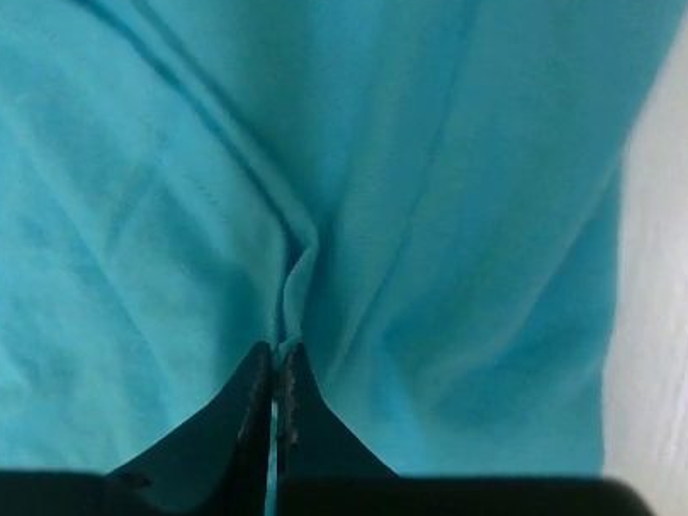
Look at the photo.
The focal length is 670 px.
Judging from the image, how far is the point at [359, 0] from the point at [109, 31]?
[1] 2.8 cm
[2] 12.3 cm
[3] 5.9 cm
[3]
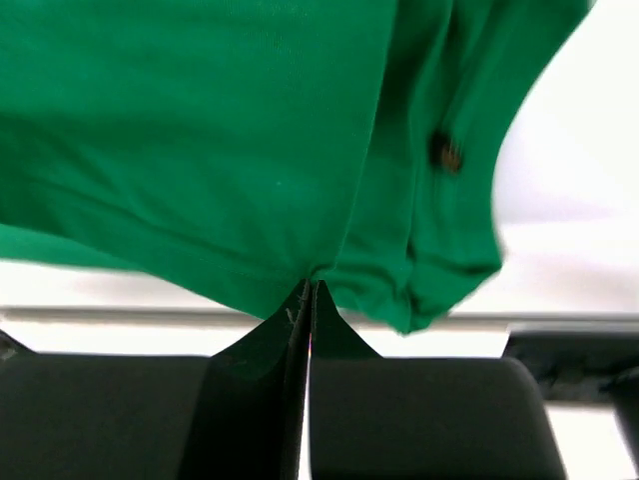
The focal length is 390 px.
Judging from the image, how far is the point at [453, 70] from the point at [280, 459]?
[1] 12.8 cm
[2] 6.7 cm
[1]
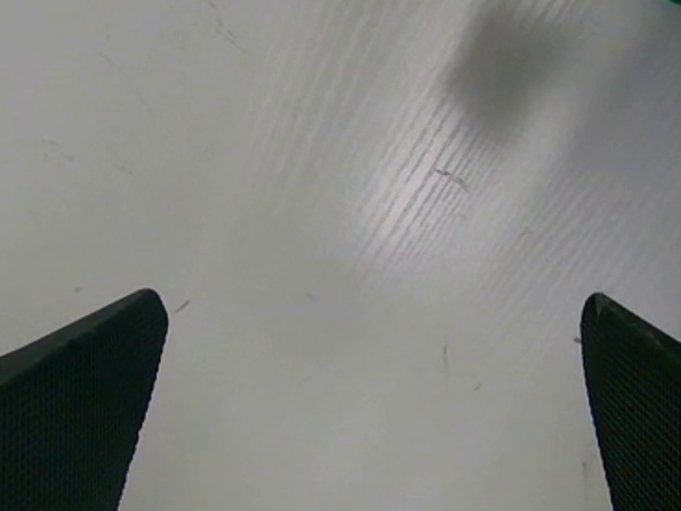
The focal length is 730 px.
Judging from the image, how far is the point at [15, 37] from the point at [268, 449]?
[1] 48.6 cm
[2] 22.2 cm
[2]
